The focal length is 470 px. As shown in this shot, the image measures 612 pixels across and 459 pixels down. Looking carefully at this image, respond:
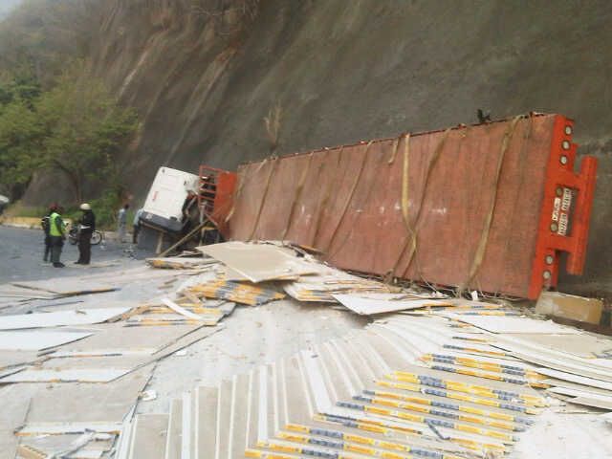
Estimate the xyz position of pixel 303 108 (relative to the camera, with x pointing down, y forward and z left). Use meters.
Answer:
(-3.77, 14.52, 0.07)

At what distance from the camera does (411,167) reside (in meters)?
6.46

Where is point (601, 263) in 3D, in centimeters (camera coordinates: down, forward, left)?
(41, 566, -359)

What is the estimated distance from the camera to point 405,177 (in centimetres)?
649

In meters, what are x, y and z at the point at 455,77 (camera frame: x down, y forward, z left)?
(-3.19, 9.80, -3.15)

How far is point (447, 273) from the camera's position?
5.67 m

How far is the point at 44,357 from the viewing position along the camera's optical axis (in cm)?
344

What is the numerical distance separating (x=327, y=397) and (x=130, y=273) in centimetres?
614

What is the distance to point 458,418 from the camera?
2.36 meters

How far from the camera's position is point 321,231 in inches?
319

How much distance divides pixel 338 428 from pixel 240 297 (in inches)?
124

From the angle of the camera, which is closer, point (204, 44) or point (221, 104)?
point (221, 104)

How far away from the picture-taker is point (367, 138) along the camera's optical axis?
1151 cm

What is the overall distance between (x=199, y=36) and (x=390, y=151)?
21.4 metres

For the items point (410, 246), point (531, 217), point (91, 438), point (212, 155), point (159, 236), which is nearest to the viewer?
point (91, 438)

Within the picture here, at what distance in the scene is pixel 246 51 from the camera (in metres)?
20.5

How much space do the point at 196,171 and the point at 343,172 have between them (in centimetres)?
1232

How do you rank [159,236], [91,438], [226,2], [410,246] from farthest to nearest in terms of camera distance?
[226,2] → [159,236] → [410,246] → [91,438]

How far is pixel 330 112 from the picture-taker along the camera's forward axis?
1330 centimetres

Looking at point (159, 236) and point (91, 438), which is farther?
point (159, 236)

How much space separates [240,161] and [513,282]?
12.6 m

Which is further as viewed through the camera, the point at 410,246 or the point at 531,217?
the point at 410,246

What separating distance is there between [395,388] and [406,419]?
261mm
